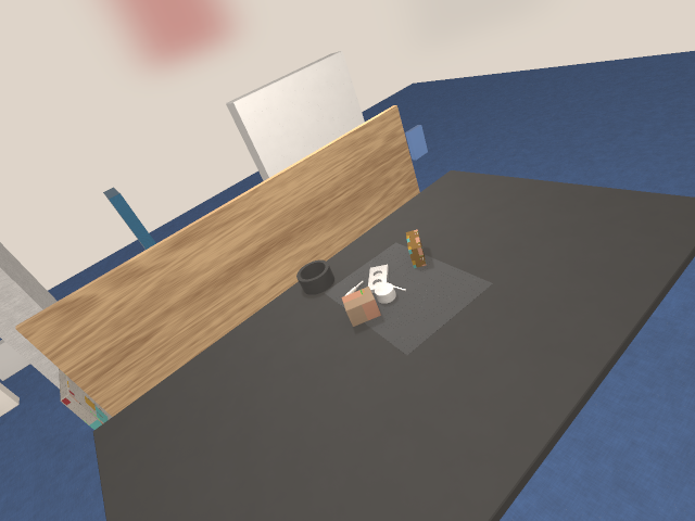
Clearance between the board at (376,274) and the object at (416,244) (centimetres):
7
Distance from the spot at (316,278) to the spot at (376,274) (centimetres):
16
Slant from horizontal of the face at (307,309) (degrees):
0
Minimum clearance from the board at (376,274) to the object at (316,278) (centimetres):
11
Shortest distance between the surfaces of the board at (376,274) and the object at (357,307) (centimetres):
4
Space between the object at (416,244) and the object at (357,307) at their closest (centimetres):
15
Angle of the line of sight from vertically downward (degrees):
59
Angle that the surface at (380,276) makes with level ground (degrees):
7
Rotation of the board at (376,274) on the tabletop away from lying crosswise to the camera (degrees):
83
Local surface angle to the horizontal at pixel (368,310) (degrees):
90
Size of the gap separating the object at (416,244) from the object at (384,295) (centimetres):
9
